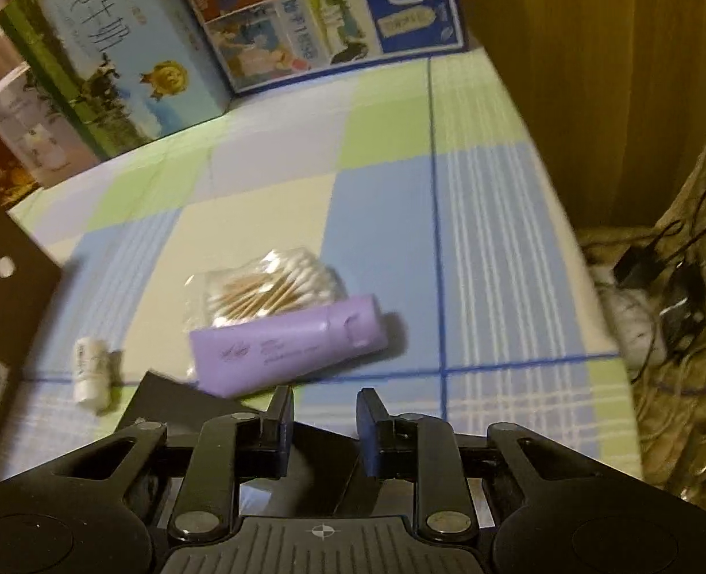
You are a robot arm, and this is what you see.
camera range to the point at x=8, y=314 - 11.5in
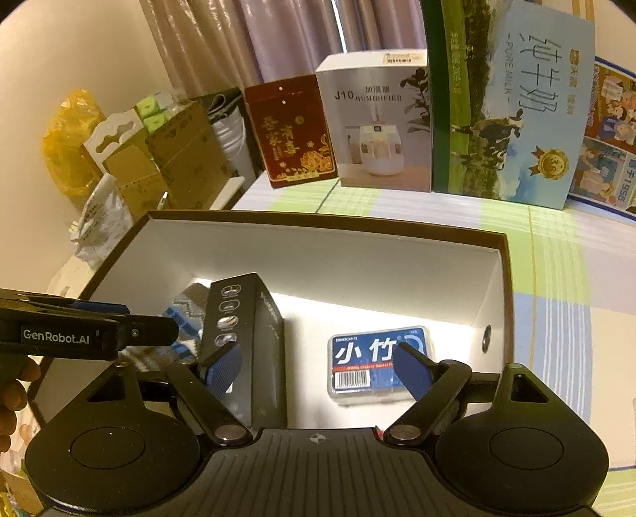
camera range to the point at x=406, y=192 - 15.4in
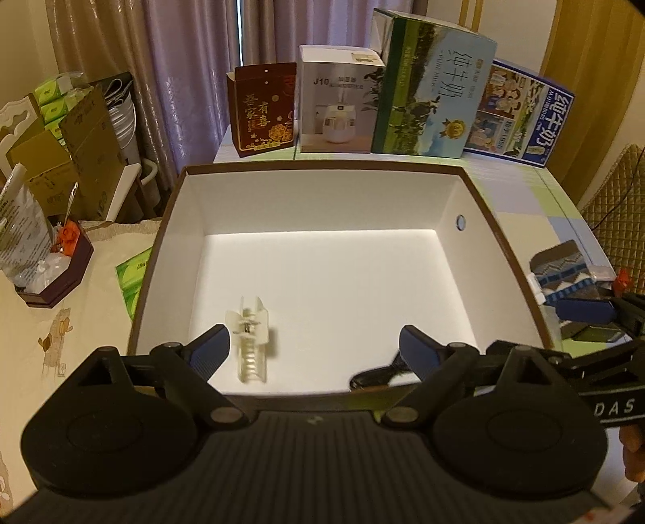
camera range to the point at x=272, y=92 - 17.4in
